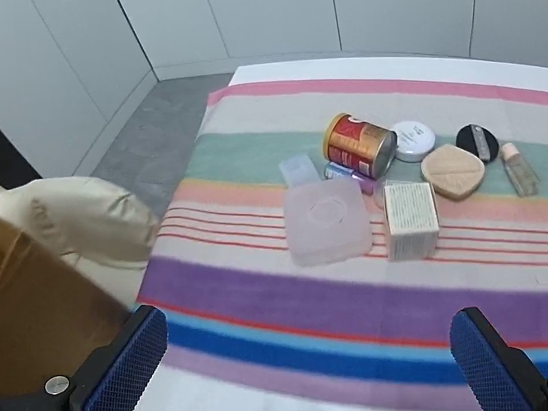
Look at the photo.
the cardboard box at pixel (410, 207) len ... 7.0 centimeters
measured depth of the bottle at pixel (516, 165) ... 34.3 centimeters
